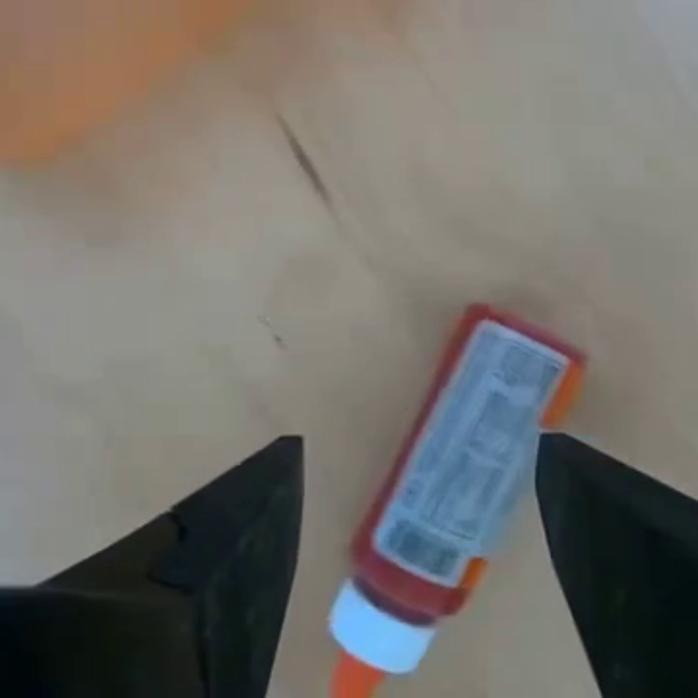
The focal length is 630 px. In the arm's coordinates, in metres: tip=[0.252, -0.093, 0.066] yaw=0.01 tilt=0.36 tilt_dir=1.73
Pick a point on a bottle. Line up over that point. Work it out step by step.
Bottle: at (508, 375)
Going straight down, the gripper lands at: (423, 436)
Offset right in the picture ≈ 0.020 m
Offset up in the picture ≈ 0.015 m
Picture right, in the arm's axes = (cos(yaw), sin(yaw)) = (cos(0.01), sin(0.01)) = (1.000, 0.010)
Picture up, in the arm's axes = (-sin(yaw), cos(yaw)) = (-0.010, 1.000)
Move = offset right · picture right + offset up · picture up = 0.020 · (1.000, 0.010) + 0.015 · (-0.010, 1.000) = (0.020, 0.015) m
Target = tip + move = (0.252, -0.093) + (0.020, 0.015) = (0.272, -0.078) m
Length of the move = √(0.020² + 0.015²) = 0.025 m
Lined up already (within 0.02 m)? 0.025 ≥ 0.02, so no
